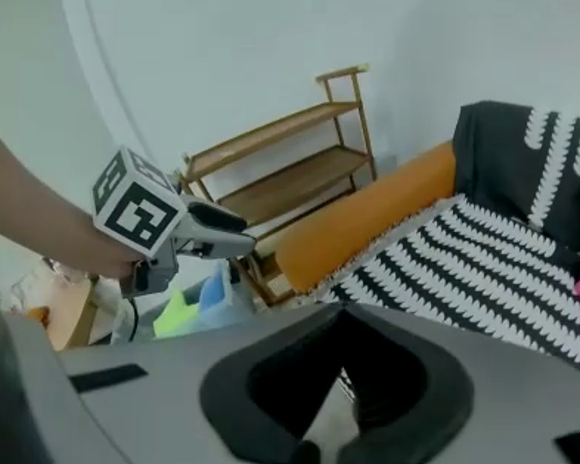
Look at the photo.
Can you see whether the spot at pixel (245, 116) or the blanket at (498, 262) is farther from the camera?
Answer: the spot at pixel (245, 116)
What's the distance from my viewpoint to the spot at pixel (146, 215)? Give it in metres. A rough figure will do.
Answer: approx. 0.20 metres
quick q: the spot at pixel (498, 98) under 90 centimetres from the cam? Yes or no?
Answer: yes
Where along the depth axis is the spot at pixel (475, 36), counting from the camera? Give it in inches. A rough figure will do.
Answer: approx. 12 inches
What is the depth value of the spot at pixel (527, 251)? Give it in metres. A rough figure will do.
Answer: approx. 0.35 metres
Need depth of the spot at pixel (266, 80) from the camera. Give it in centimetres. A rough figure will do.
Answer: approx. 86 centimetres
